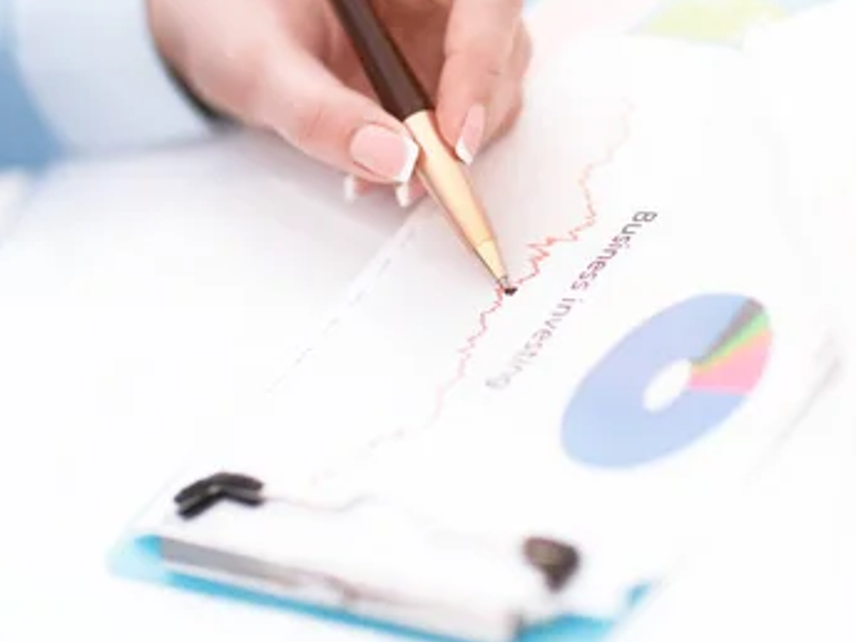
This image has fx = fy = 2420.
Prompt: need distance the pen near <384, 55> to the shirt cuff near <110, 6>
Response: 11.1 centimetres

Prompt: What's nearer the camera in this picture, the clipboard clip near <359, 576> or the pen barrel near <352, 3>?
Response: the clipboard clip

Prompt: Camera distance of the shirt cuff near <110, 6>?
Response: 73.3 centimetres

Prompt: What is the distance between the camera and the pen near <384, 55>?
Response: 66.6 centimetres

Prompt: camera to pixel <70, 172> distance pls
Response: 72.2 centimetres

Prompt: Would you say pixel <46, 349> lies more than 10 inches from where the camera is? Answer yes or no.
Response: yes

